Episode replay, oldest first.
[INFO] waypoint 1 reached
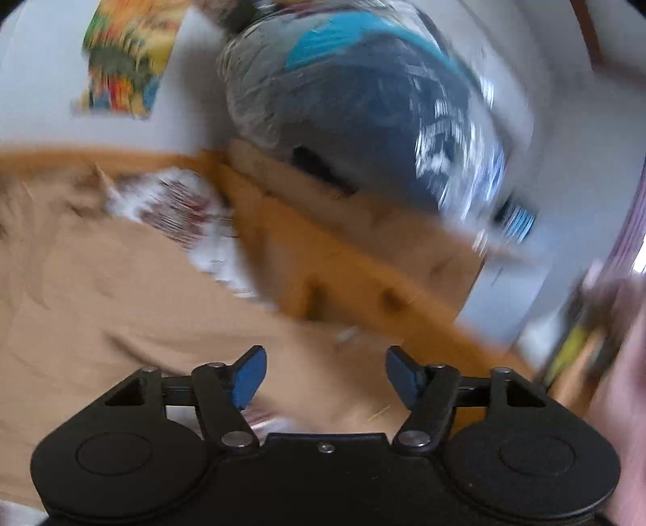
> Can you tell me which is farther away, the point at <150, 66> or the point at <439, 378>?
The point at <150, 66>, by depth.
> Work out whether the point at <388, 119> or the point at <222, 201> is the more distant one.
Probably the point at <222, 201>.
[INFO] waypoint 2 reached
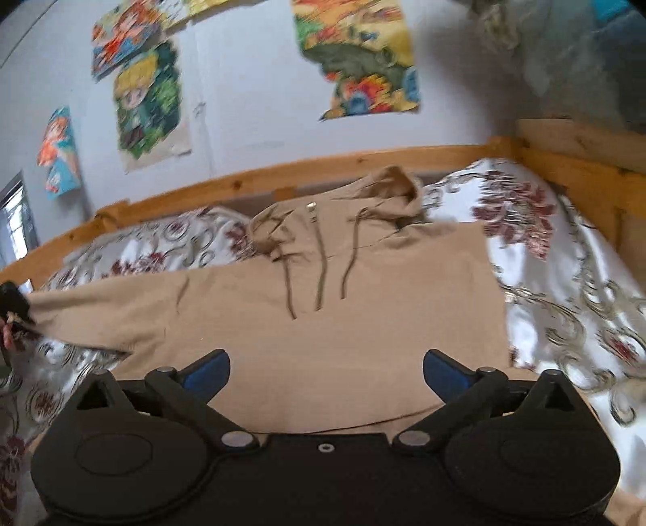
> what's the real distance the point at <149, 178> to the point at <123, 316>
Straight line: 509 mm.
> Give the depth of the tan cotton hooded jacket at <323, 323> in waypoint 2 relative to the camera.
The depth is 357 mm.
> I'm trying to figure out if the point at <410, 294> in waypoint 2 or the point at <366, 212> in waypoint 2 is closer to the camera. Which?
Should be the point at <410, 294> in waypoint 2.
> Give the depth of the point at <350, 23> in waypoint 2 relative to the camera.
I'd say 523 mm.
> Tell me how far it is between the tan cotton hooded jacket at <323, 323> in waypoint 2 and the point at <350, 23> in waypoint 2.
Around 682 mm, point to point.
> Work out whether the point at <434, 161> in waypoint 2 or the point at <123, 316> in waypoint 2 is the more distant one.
The point at <434, 161> in waypoint 2 is further away.
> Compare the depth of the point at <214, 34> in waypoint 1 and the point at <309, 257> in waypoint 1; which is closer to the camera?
The point at <309, 257> in waypoint 1 is closest.
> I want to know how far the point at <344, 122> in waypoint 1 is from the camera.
Roughly 297 mm from the viewpoint.
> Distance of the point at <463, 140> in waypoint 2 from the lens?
624 mm, roughly.
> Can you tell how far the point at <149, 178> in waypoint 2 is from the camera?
Depth: 738 mm.
